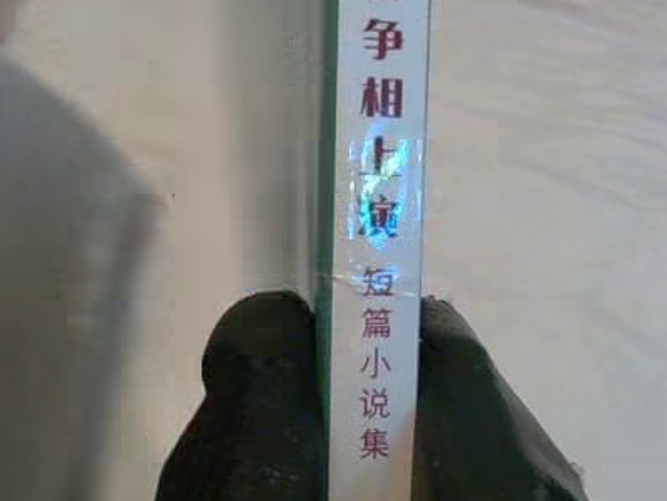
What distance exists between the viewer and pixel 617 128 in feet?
1.532

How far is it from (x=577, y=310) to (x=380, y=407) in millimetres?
314

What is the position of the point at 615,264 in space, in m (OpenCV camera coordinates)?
(0.152, 0.008, 0.380)

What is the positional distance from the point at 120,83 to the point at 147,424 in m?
0.325

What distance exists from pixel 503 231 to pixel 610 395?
11.7 cm

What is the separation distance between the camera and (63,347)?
0.860 ft

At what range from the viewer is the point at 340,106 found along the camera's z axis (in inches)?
2.78

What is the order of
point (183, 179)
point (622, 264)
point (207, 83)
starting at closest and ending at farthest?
point (622, 264)
point (183, 179)
point (207, 83)

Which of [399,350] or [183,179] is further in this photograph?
[183,179]

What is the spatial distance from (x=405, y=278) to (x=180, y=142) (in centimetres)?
43.7

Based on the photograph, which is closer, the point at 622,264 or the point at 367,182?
the point at 367,182

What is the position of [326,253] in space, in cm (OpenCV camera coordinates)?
(-0.1, 0.0, 7.3)

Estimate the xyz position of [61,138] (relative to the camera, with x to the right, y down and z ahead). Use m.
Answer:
(-0.128, -0.052, 0.314)

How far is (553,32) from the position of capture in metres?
0.556

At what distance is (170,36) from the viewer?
596 millimetres

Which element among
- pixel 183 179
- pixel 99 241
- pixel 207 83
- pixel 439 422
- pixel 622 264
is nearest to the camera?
pixel 439 422

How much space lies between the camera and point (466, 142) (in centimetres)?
46.4

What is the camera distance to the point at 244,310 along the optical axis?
3.36 inches

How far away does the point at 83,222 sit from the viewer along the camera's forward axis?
30.0 centimetres

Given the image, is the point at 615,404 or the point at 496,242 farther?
the point at 496,242

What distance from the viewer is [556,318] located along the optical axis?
35.5 cm

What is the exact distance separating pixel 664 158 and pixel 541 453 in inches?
16.82

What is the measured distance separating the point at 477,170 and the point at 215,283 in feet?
0.598
